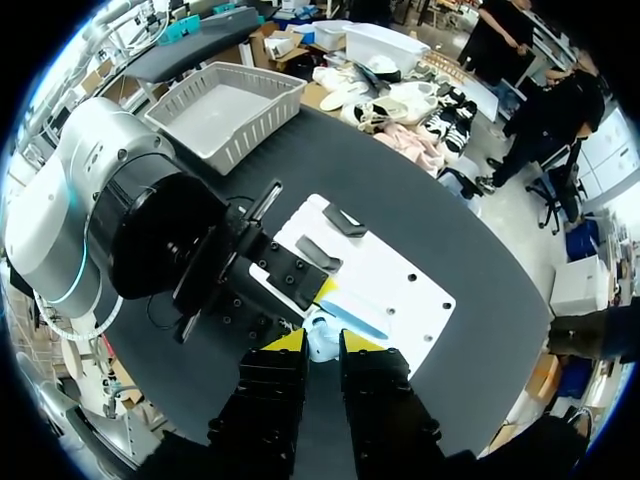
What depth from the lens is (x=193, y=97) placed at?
14.91 inches

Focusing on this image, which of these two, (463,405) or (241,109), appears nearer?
(463,405)

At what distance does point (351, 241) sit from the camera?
1.019 ft

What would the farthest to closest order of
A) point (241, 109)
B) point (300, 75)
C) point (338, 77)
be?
1. point (300, 75)
2. point (338, 77)
3. point (241, 109)

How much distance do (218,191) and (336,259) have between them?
0.791 feet

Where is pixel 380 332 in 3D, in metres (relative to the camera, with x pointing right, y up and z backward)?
(0.035, -0.051, -0.122)

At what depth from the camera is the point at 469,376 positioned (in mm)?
272

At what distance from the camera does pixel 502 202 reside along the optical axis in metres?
1.265

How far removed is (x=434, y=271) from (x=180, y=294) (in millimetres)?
341

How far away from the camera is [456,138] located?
2.012ft

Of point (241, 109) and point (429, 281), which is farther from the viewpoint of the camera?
point (241, 109)

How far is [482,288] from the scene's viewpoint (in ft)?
1.022

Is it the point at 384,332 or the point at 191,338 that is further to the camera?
the point at 191,338

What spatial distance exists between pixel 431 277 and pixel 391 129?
567 millimetres

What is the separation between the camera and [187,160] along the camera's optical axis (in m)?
0.345

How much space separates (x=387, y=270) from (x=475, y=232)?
0.216m

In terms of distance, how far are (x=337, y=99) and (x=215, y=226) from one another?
0.821 m

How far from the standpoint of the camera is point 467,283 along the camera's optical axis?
312 millimetres

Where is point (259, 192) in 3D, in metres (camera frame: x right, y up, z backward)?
(-0.108, 0.098, -0.332)

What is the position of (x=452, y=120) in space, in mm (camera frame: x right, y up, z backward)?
(522, 533, -621)

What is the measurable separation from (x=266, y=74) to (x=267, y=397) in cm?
52.4

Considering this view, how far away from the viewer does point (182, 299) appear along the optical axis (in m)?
0.110

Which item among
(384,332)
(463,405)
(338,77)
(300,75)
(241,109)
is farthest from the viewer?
(300,75)
